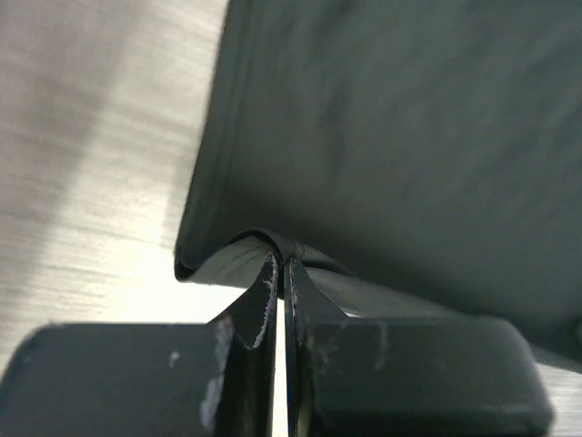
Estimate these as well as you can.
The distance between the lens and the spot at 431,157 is 25 cm.
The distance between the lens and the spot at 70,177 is 18 cm.
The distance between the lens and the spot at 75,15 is 15 cm.
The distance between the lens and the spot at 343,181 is 23 cm.
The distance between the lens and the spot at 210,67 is 18 cm.
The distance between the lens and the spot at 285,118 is 20 cm.
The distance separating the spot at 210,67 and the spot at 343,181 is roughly 10 cm.
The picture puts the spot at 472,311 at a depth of 31 cm.
